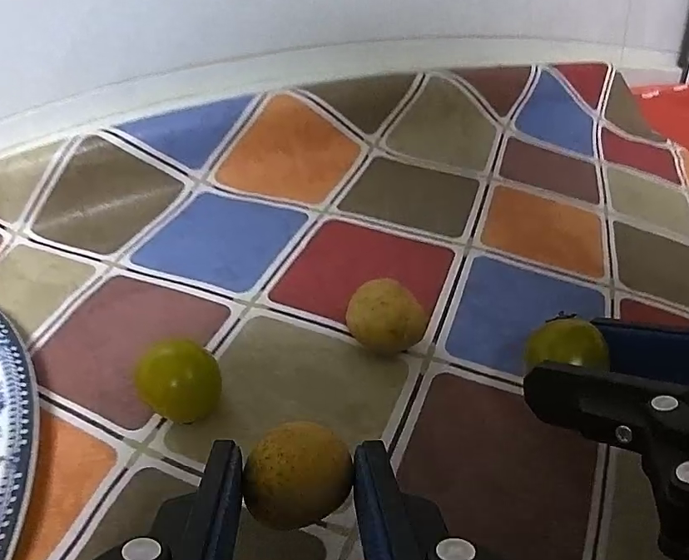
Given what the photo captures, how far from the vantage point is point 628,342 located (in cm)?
14.8

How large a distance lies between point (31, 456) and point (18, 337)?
0.197 feet

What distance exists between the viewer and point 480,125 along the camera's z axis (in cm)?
33.9

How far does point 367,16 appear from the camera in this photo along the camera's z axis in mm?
306

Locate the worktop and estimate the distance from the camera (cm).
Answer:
(220, 243), 23.9 cm

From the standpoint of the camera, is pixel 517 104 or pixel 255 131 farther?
pixel 517 104

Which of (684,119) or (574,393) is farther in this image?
(684,119)

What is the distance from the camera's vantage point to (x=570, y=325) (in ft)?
0.499

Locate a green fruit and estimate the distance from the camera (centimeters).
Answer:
[562, 343], 14.9 centimeters

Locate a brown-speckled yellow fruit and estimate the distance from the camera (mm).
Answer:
(298, 474), 110 mm

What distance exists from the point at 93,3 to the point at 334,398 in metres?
0.236

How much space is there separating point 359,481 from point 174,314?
121 millimetres

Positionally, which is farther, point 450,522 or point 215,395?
point 215,395

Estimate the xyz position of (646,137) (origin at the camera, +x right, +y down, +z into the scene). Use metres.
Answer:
(0.264, -0.128, 0.378)

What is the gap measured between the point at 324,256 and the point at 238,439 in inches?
3.99

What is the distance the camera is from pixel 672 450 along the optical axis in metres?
0.089

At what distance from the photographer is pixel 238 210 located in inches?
10.26

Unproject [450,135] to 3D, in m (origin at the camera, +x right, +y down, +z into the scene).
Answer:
(0.071, -0.097, 0.328)

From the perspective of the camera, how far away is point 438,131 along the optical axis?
0.324 m

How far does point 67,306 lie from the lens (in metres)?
0.203
